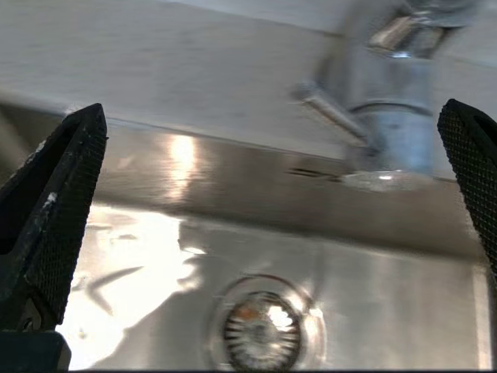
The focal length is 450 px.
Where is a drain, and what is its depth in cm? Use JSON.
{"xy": [268, 326], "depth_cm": 47.1}
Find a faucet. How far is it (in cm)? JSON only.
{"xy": [365, 93], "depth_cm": 25.6}
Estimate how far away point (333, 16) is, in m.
0.349
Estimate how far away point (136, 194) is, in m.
0.448
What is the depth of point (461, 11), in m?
0.212
